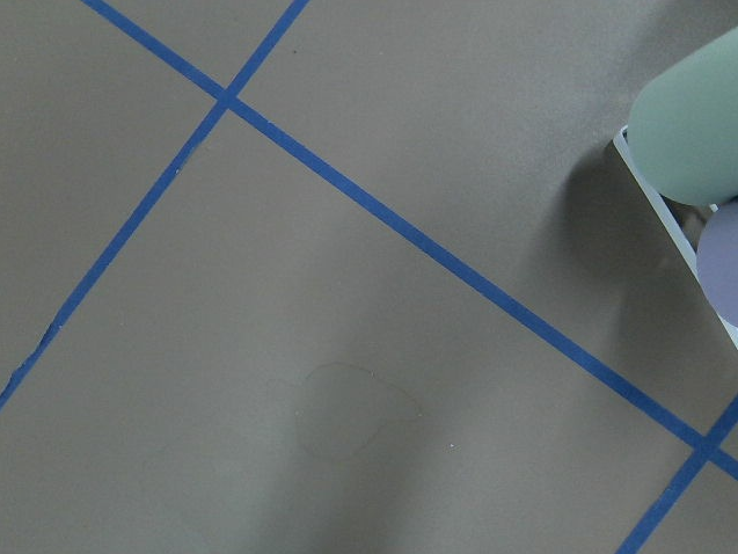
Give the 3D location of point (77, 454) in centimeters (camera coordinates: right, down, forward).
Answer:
(-21.0, 12.8, 38.3)

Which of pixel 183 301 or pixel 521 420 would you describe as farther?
pixel 183 301

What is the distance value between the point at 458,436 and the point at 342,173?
0.20m

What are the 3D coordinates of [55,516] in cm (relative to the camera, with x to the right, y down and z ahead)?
(-22.5, 17.2, 38.2)

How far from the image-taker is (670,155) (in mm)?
270

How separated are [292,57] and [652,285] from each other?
0.29 meters

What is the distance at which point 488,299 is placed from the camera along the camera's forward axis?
356 mm

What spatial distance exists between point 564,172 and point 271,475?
0.934ft

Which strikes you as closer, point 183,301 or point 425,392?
point 425,392

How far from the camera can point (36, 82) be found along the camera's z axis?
410 mm

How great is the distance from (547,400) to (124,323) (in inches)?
11.76

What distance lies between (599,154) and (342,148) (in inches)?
6.82

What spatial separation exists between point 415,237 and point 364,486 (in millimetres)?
171

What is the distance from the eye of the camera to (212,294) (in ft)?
1.25

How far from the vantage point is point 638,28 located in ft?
1.17

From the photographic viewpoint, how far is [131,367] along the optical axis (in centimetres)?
38.3

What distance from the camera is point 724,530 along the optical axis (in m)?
0.33

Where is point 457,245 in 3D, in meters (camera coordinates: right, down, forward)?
(0.060, -0.022, 0.361)

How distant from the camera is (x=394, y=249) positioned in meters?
0.37

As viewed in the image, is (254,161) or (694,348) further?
(254,161)

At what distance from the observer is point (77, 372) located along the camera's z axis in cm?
38.8
